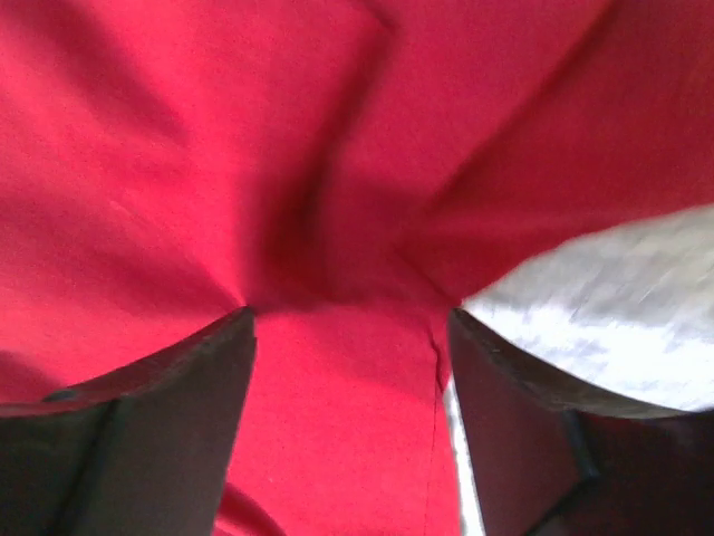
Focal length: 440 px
### What distance separates the surface at x=440, y=238 from the camera, in m?
It's about 0.143 meters away.

### Is it more than 0.095 meters from the camera to the surface at x=365, y=343? Return a boolean.
True

### Measure the straight-line distance from the surface at x=283, y=214 to the surface at x=577, y=315. Use m.
roughly 0.113 meters

### The surface at x=189, y=471 vs the surface at x=577, y=315: is the first one nearer the camera? Return a boolean.
True

### which is nearer, the surface at x=283, y=214 or the surface at x=146, y=498
The closer one is the surface at x=146, y=498.

